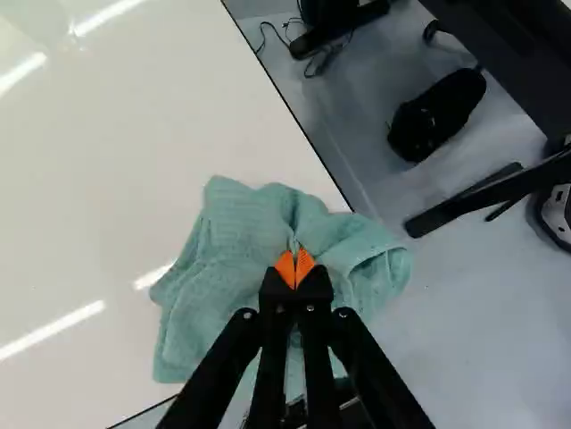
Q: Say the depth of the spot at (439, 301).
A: ~90.0 centimeters
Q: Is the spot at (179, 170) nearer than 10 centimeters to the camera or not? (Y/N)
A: N
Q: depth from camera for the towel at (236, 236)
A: ~19.3 centimeters
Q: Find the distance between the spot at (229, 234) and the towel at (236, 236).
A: ~0.7 centimeters
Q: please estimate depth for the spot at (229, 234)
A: ~19.5 centimeters
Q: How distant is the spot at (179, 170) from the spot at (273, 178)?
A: ~10.5 centimeters
